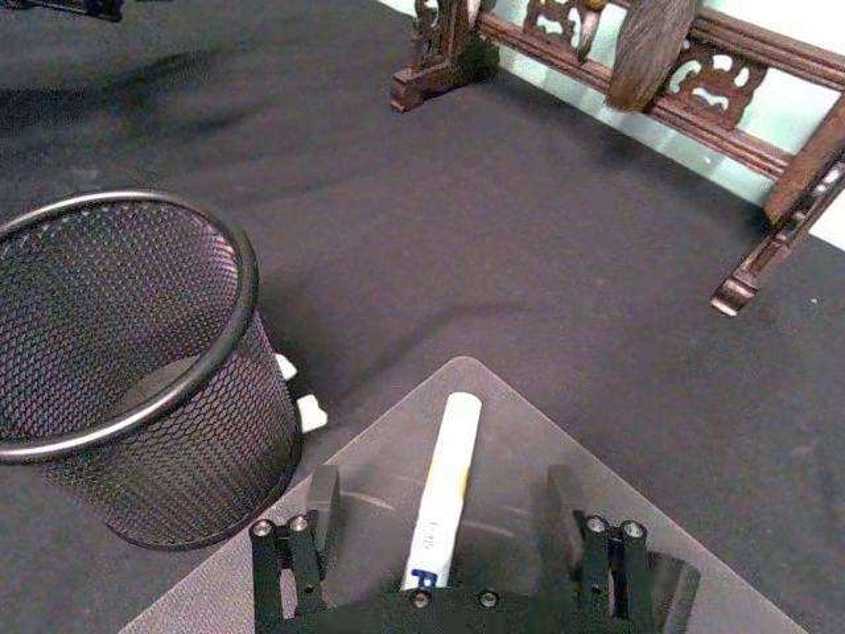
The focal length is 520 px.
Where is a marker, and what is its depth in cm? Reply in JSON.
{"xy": [446, 477], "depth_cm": 19.3}
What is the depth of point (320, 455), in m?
0.211
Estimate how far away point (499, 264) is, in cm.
28.2
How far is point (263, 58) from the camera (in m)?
0.416
